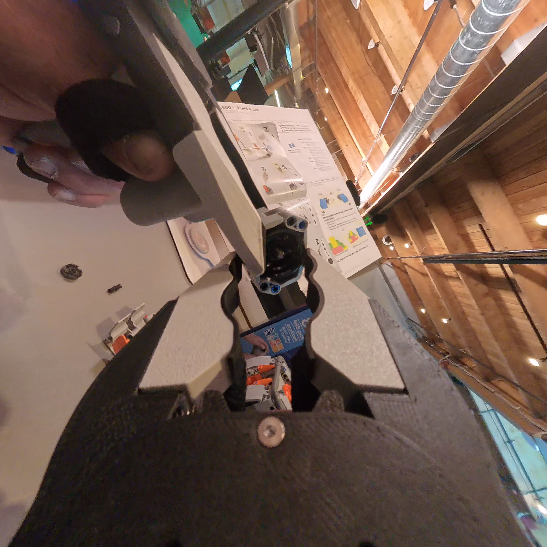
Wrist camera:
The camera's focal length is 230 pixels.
lens-to-surface at (x=248, y=25) distance = 83 centimeters.
sensor-to-surface at (x=163, y=100) distance = 8 centimeters.
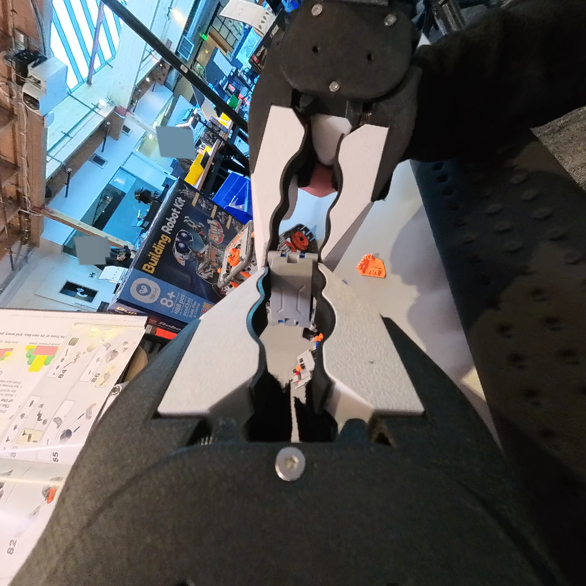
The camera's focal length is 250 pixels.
lens-to-surface at (x=326, y=537) distance = 4 centimeters.
sensor-to-surface at (x=101, y=394) distance = 33 centimeters.
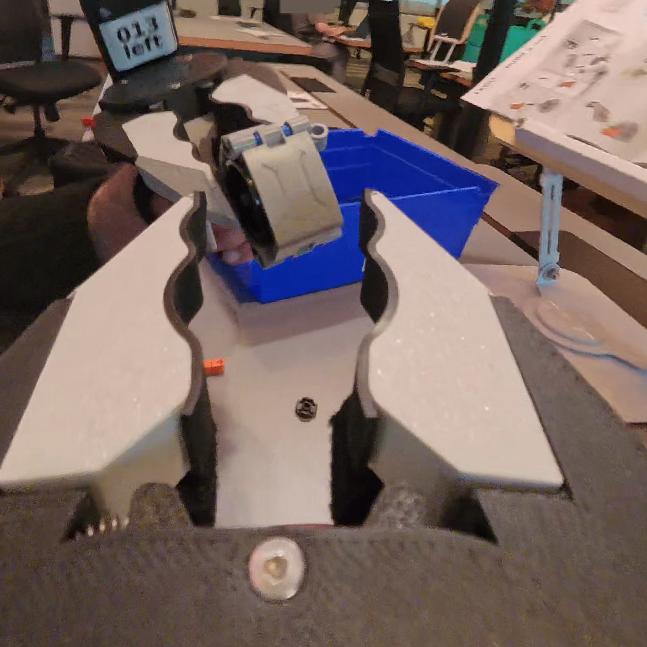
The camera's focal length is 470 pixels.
lens-to-surface at (x=378, y=565) distance = 6 centimeters.
sensor-to-surface at (x=173, y=499) distance = 6 centimeters.
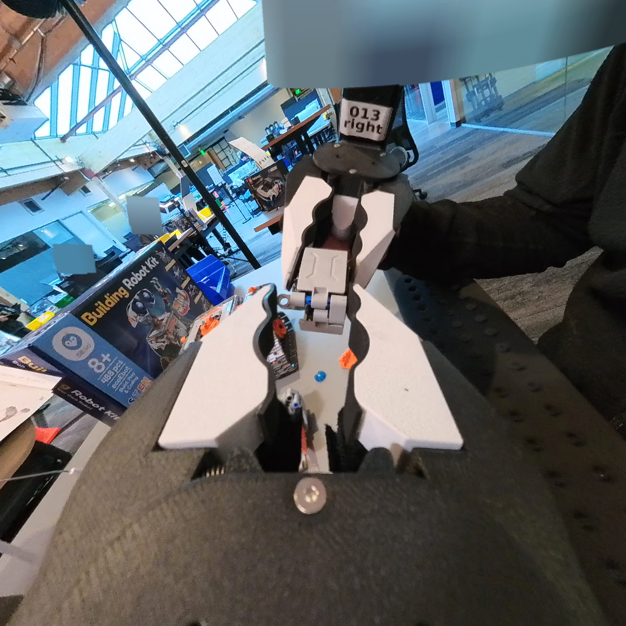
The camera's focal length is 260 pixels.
lens-to-surface at (x=292, y=544) distance = 4 centimeters.
sensor-to-surface at (x=458, y=114) distance = 344 centimeters.
